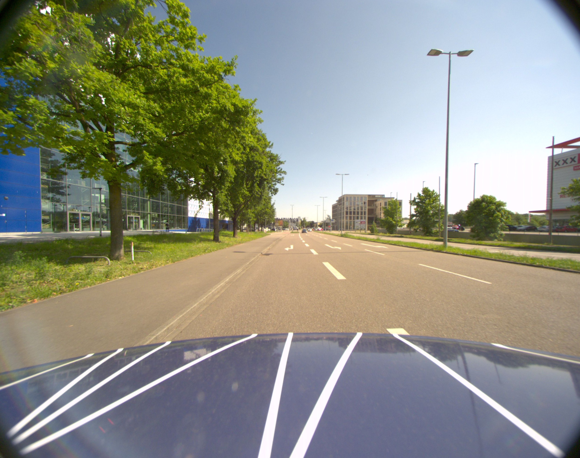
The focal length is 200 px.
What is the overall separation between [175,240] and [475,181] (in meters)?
50.2

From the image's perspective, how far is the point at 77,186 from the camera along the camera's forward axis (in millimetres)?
22473

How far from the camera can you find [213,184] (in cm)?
1650

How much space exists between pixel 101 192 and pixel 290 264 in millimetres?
18386

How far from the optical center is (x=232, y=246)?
55.7 ft

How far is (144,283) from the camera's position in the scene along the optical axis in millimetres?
5881

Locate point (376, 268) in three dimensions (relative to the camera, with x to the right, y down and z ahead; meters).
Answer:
(3.47, 1.49, 8.27)

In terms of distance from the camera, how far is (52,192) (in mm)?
28627

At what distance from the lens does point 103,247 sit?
11472mm

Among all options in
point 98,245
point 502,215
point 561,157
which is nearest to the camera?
point 98,245

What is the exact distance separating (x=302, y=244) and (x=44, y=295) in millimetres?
17714

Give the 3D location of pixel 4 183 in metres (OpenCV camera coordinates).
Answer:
(-23.42, -3.89, 16.62)

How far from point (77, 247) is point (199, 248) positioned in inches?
234

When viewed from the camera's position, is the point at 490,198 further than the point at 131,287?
Yes

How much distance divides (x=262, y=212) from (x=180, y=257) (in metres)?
43.9

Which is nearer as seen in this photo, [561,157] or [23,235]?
[23,235]

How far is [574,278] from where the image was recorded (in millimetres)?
6162

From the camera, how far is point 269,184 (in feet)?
105

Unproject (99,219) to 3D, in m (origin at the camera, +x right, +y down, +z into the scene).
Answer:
(-16.07, -1.01, 17.07)

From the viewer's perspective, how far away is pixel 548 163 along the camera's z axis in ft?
227

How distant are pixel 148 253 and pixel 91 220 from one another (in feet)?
68.4

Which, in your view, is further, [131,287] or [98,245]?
[98,245]

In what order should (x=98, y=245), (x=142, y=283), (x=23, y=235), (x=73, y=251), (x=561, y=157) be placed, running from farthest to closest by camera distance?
1. (x=561, y=157)
2. (x=23, y=235)
3. (x=98, y=245)
4. (x=73, y=251)
5. (x=142, y=283)
